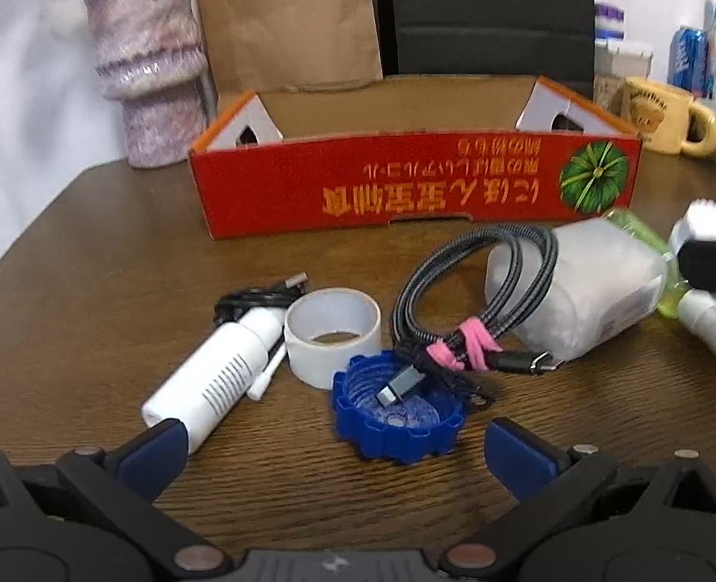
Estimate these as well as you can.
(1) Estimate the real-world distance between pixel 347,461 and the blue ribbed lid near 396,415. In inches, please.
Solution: 1.2
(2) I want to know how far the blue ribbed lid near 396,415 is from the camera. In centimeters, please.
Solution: 16.9
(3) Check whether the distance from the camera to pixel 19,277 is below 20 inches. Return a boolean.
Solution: True
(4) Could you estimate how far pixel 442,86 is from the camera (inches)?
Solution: 19.1
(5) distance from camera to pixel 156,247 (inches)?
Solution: 13.5
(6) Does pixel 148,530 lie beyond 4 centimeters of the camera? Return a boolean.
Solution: True
